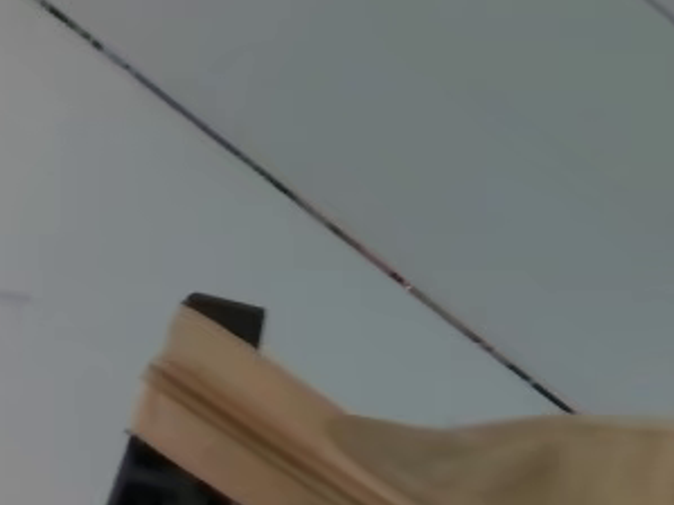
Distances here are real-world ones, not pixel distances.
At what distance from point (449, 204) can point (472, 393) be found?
0.558ft

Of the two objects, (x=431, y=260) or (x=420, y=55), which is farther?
(x=431, y=260)

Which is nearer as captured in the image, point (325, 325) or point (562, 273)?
point (562, 273)

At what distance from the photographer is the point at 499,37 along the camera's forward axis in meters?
0.651

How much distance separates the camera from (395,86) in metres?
0.742

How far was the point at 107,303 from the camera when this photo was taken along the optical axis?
883 millimetres

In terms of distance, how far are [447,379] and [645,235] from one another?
0.811ft

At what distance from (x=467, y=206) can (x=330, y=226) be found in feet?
0.500

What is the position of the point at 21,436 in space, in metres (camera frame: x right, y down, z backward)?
(-0.186, 0.109, -0.854)

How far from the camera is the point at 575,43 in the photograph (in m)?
0.620

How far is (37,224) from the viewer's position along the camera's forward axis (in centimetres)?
88.6

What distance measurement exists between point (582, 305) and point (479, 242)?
7.3 centimetres

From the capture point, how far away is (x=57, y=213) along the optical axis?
89.0 centimetres

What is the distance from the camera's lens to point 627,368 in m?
0.835

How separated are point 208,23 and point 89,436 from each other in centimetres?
26.1

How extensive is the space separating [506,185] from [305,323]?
21.0 cm

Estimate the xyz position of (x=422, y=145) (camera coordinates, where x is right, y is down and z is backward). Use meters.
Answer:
(0.048, -0.061, -0.773)

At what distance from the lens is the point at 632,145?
2.142 feet

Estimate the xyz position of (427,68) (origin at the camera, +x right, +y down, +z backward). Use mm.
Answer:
(47, -96, -710)

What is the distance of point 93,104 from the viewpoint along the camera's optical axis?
91.2cm

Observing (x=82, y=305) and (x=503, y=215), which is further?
(x=82, y=305)

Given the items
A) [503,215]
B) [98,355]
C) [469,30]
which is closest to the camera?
[469,30]

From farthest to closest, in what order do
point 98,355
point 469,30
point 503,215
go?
point 98,355
point 503,215
point 469,30
